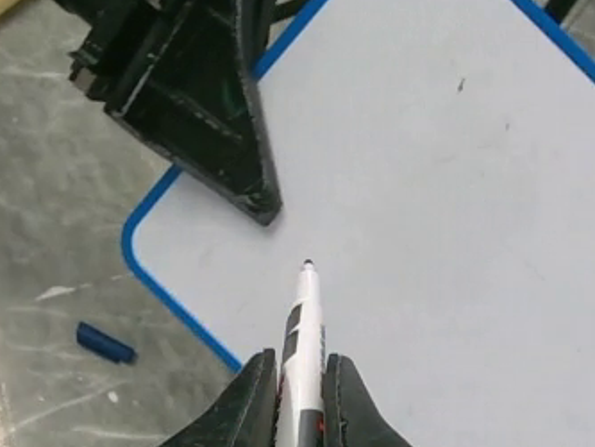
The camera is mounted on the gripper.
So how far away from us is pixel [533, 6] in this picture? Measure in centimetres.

28.8

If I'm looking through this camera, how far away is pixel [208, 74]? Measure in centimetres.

31.4

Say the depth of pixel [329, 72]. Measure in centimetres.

31.1

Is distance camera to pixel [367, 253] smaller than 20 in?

yep

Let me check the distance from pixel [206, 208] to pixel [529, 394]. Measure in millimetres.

172

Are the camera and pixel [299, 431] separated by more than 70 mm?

yep

